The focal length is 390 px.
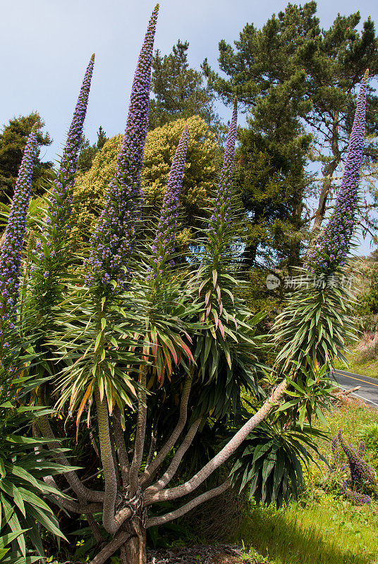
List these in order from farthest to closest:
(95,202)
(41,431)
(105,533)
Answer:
(105,533) → (41,431) → (95,202)

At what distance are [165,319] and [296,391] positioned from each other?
1.77 meters

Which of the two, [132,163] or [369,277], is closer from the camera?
[132,163]

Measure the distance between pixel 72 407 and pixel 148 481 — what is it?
2.08 metres

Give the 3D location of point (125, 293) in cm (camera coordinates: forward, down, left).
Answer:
(371, 11, 60)

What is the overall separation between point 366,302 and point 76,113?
26692mm

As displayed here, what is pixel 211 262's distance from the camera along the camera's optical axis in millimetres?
4773

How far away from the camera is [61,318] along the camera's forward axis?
3824 mm

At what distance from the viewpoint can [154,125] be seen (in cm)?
2492

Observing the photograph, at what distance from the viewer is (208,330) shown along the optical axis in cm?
458

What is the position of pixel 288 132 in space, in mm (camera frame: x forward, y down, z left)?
(17781, -6807, -4533)

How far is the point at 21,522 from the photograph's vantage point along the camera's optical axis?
303cm

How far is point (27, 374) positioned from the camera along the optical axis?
3873 mm

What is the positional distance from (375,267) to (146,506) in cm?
2498

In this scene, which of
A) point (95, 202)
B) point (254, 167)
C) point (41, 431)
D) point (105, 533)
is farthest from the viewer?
point (254, 167)

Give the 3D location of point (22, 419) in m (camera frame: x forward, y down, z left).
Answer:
(3.22, 1.13, 1.37)

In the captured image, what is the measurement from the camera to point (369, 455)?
894 centimetres

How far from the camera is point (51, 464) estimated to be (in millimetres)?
3172

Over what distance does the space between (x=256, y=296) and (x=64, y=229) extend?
12252 millimetres

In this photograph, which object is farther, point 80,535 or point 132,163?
point 80,535

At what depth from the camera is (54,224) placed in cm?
372

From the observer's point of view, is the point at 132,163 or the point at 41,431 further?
the point at 41,431

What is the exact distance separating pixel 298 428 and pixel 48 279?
11.3ft
